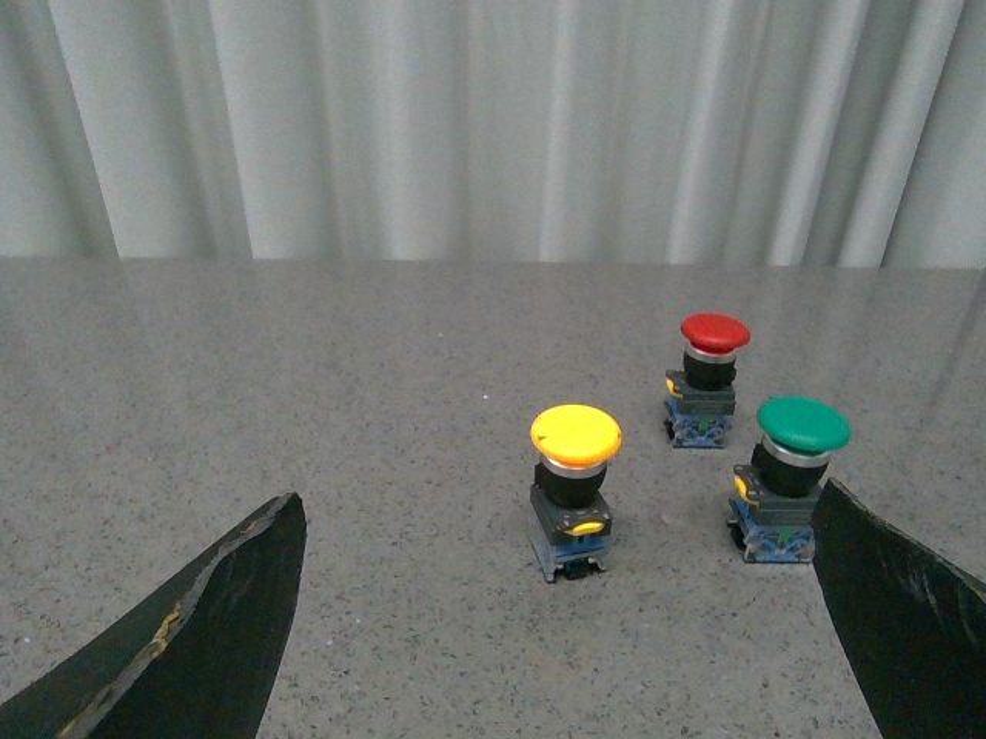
Give the straight-line distance between the green button located at <803, 424> and the tool tip. I need it in cm. Answer: Approx. 20 cm.
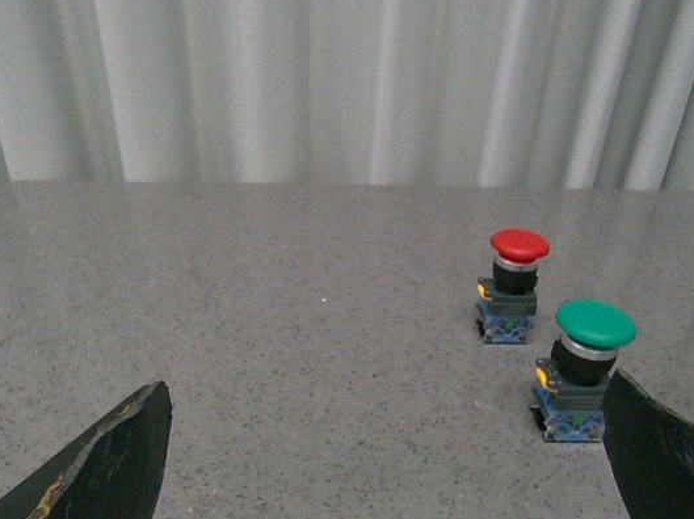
Give the straight-line distance between the green button located at <594, 323> and the tool tip. I need it in cm. Answer: Approx. 20 cm.
